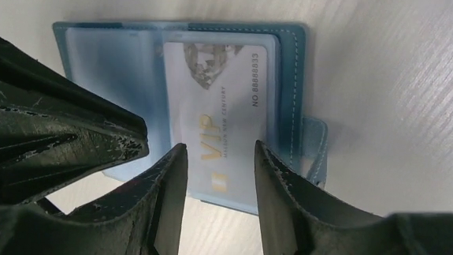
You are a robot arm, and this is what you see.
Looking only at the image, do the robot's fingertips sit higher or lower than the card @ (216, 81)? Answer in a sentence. The robot's fingertips are lower in the image.
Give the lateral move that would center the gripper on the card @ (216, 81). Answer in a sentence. My estimate is 0.1 in to the left.
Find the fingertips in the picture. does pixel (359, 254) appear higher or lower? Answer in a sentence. Pixel (359, 254) is lower in the picture.
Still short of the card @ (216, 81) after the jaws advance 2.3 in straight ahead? no
